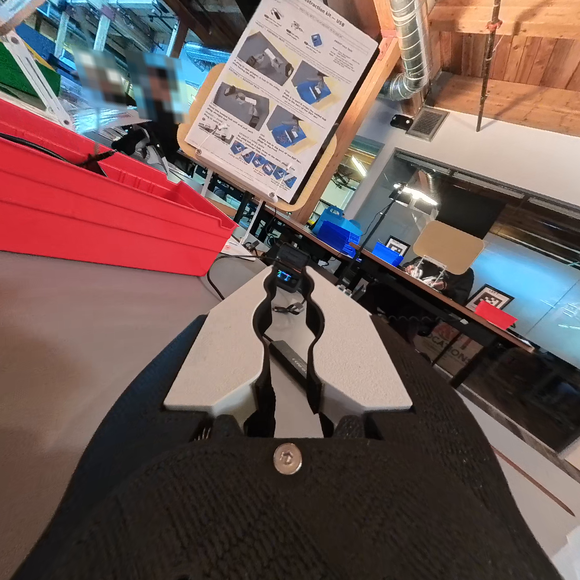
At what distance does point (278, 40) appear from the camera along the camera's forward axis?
567 mm

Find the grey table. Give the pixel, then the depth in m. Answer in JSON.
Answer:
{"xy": [78, 345], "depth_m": 0.186}

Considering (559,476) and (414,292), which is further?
(414,292)

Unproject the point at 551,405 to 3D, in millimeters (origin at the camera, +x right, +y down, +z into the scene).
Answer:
(3031, 1334, 2818)

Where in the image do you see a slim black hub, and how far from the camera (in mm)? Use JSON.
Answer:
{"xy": [290, 359], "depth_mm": 298}

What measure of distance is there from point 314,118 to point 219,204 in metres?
0.457

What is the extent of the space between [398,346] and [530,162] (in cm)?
431.7

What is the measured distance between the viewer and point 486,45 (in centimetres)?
273.8

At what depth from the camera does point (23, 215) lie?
217mm

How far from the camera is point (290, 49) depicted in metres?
0.570

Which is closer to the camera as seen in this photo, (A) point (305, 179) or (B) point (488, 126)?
(A) point (305, 179)

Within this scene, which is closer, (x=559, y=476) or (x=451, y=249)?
(x=559, y=476)

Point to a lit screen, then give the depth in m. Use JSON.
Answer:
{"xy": [287, 276], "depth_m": 0.546}

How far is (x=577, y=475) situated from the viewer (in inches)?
99.49

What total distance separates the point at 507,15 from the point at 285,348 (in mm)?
3515

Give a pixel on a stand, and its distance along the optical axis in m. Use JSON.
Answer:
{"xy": [276, 103], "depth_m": 0.576}

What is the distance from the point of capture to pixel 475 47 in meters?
2.826

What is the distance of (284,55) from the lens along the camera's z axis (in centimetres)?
57.0

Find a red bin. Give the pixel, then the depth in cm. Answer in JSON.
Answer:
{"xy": [110, 219], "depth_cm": 25.9}

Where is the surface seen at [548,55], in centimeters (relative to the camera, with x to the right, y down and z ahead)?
(265.1, -241.2, 249.9)

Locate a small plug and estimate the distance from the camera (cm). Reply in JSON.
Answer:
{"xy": [295, 309], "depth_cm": 46.0}

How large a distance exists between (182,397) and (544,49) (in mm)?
4324

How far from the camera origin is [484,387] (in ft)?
10.377
